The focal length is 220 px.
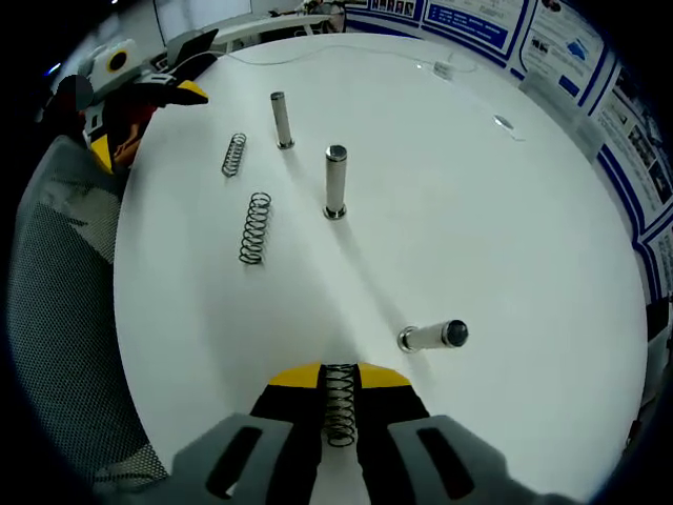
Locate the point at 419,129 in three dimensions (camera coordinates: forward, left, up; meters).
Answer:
(0.211, -0.089, 0.148)

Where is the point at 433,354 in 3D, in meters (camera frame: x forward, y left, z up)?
(0.125, -0.059, -0.060)

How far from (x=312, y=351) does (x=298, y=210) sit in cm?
9.9

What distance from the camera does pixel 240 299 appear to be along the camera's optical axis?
0.133 metres

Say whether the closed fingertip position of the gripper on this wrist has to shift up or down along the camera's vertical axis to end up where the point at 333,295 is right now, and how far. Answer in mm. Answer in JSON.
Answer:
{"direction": "up", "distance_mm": 40}

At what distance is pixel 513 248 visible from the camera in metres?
0.158

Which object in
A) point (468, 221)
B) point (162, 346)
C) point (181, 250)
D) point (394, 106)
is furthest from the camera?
point (394, 106)

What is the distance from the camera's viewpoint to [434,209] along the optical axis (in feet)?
0.547

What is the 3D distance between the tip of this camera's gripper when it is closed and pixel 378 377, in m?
0.043

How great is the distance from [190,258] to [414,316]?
0.547 ft

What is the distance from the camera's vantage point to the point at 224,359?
0.384 feet

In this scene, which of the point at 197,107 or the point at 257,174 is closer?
the point at 257,174

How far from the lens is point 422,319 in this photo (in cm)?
13.3

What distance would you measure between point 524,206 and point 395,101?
21.0cm

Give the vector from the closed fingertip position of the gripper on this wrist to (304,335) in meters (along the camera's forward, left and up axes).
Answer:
(0.002, 0.026, 0.016)

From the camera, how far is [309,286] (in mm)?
139

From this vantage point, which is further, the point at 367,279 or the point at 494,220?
the point at 494,220

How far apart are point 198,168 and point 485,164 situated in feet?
1.024

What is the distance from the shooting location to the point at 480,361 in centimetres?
12.2

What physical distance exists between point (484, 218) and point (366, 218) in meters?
0.111

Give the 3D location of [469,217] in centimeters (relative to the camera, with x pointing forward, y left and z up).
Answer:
(16.7, -11.1, 3.7)

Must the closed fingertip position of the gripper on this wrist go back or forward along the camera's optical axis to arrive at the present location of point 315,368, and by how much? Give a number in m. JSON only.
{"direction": "back", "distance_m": 0.031}

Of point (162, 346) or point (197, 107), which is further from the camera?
point (197, 107)

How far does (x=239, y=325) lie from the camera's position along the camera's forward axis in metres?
0.127

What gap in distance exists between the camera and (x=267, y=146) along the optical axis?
188 mm

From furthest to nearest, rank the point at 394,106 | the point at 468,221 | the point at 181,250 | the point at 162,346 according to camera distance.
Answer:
the point at 394,106
the point at 468,221
the point at 181,250
the point at 162,346

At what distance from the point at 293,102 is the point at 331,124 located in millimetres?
77
